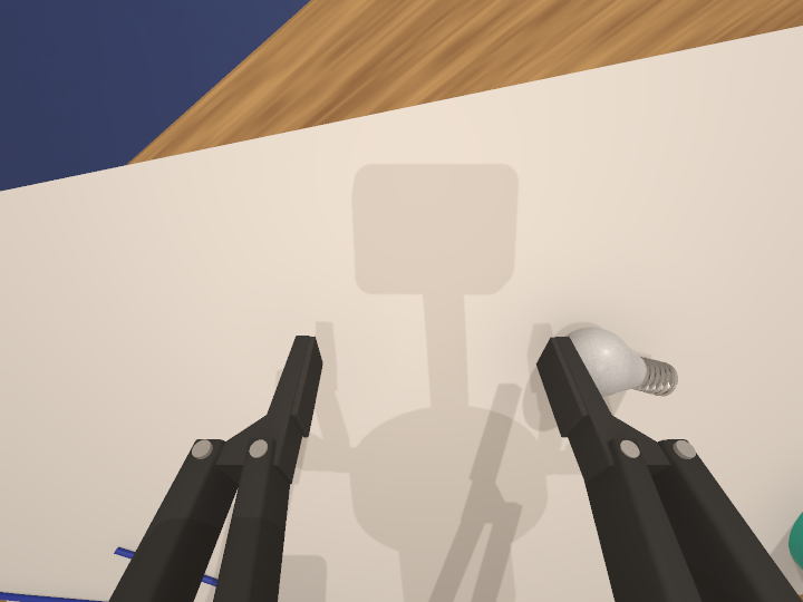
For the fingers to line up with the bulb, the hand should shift 6.8 centimeters right.
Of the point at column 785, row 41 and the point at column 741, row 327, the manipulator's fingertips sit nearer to the point at column 741, row 327.
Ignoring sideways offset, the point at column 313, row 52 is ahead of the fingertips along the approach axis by 7.3 centimeters.
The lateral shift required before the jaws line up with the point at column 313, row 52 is 4.3 centimeters left.
